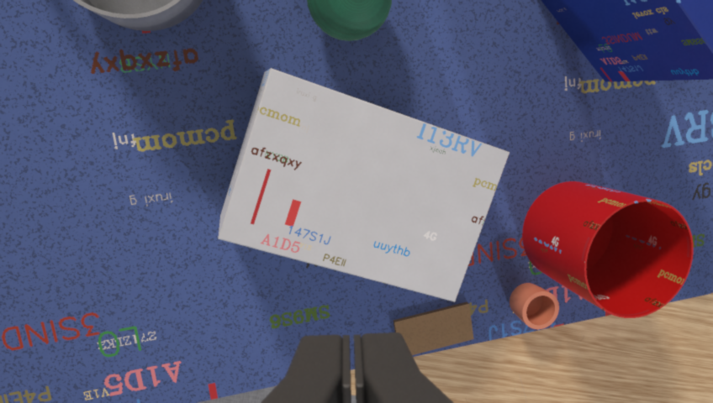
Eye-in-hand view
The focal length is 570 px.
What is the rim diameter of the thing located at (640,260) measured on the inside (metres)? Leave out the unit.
0.082
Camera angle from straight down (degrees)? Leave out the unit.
16
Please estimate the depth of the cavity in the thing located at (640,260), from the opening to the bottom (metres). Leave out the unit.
0.085
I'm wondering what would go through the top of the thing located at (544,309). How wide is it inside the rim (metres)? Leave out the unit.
0.025
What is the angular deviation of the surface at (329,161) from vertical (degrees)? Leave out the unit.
90
